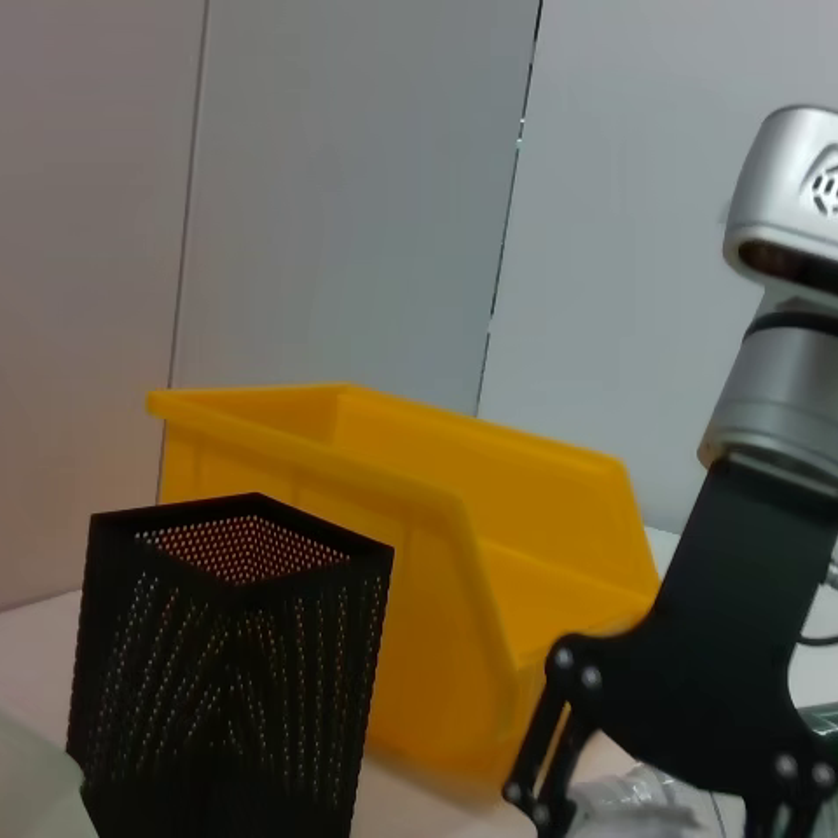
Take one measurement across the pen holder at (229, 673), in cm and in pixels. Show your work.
Physical span: about 9.7 cm
Edge pixels: (75, 654), (372, 686)
Span in the image = sqrt((372 - 75)^2 + (686 - 654)^2) = 299 px
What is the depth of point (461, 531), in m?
0.405
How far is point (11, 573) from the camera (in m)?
0.530
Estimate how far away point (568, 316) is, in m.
0.942
